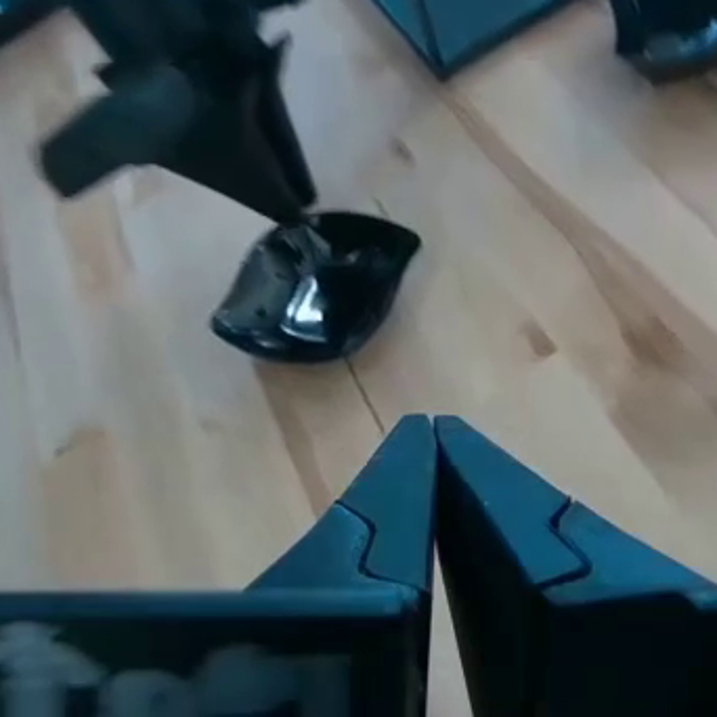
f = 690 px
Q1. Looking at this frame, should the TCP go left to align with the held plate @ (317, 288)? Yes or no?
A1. yes

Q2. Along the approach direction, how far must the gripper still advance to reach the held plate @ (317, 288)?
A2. 20.4 centimetres

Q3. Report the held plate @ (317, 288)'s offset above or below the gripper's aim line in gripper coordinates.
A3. down 3.4 centimetres

